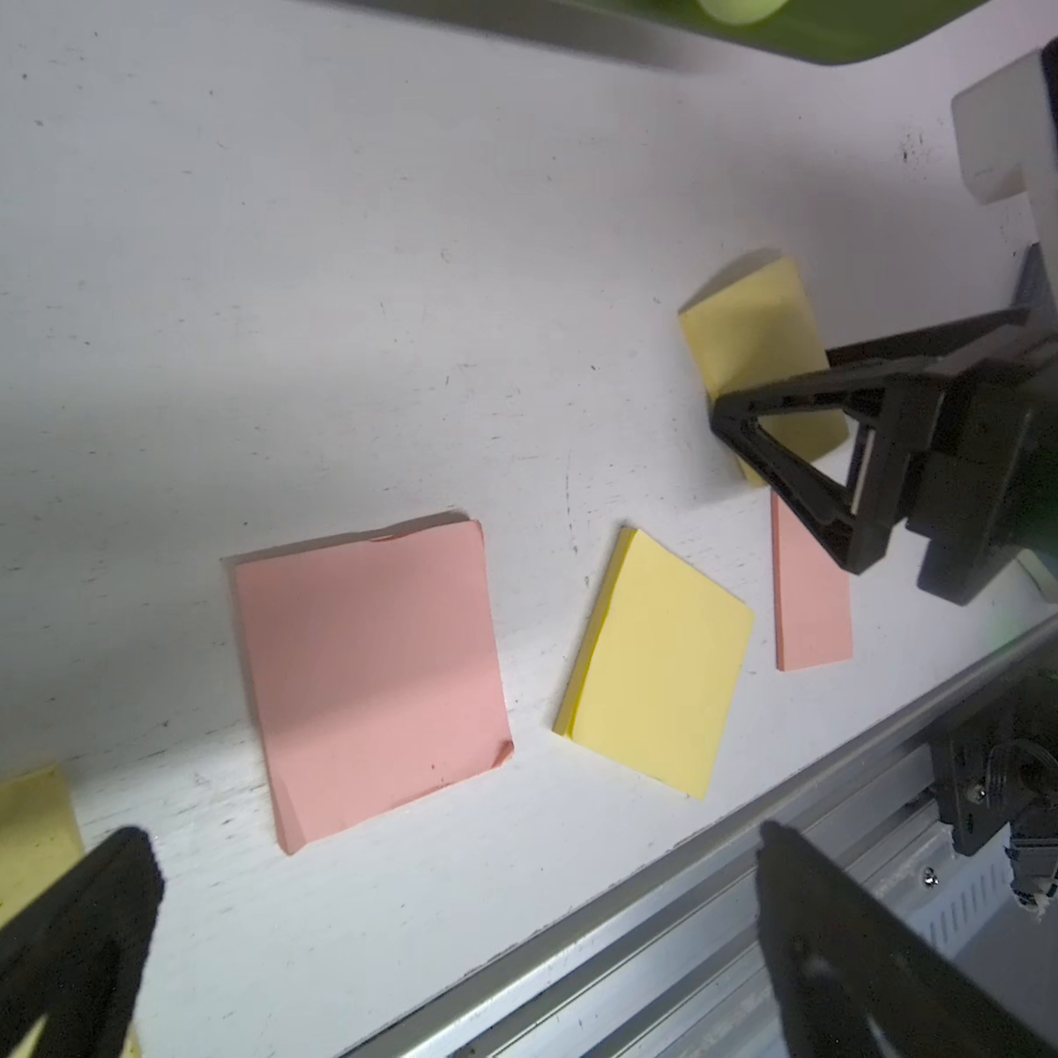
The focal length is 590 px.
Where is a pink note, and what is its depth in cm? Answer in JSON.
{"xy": [369, 637], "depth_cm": 17.8}
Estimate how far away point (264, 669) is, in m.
0.17
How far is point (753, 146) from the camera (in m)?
0.27
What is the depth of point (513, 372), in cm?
20.9
